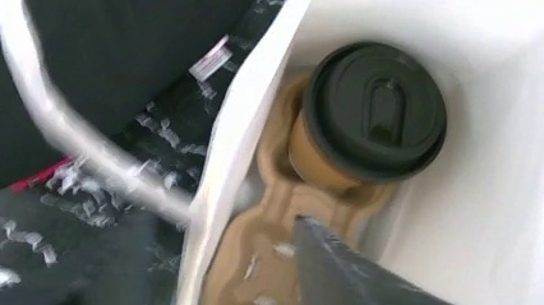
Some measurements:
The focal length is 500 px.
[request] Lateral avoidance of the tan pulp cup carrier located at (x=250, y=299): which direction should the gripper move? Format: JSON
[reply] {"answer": "left"}
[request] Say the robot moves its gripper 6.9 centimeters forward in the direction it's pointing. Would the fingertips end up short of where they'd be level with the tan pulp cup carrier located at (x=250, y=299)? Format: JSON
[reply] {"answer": true}
